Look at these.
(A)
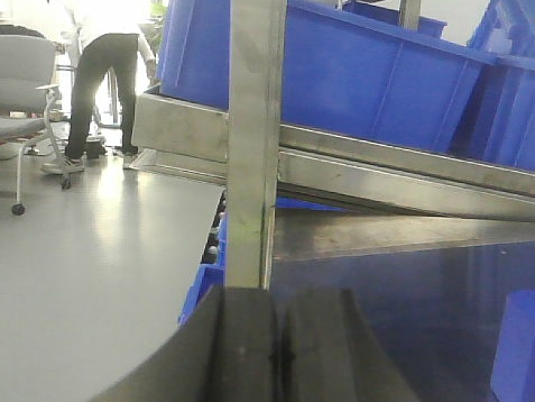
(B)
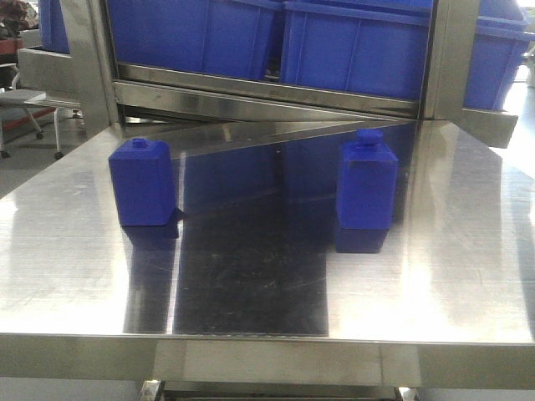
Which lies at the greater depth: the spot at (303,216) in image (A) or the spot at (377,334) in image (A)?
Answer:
The spot at (303,216) in image (A) sits farther back.
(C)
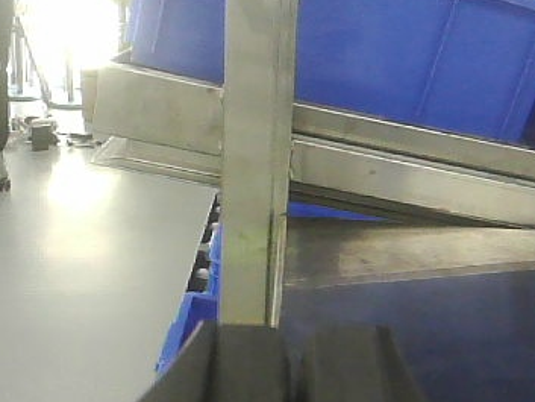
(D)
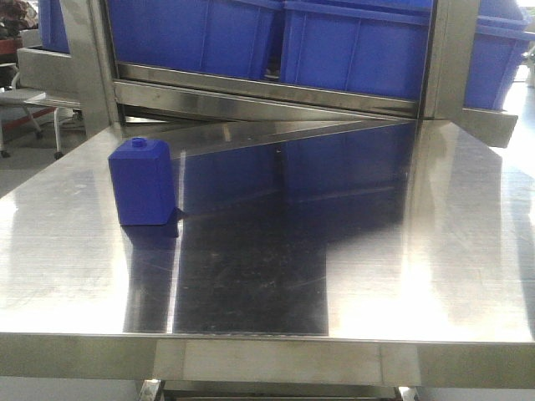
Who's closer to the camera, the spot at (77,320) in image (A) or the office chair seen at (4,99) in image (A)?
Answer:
The spot at (77,320) in image (A) is the nearer one.
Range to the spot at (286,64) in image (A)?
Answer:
0.750 meters.
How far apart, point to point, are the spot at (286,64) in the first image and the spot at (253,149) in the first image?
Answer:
0.158 meters or so.
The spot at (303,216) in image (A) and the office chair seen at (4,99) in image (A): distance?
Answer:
The distance is about 2.482 meters.
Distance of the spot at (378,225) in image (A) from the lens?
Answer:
Looks like 0.670 meters.
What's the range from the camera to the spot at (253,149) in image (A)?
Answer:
Maybe 0.662 meters.
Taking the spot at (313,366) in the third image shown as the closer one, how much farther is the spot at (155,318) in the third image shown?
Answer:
By about 1.836 meters.
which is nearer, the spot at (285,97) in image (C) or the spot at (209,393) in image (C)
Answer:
The spot at (209,393) in image (C), I think.
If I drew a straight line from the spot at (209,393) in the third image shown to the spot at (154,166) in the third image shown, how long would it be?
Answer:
I'd say 0.642 meters.
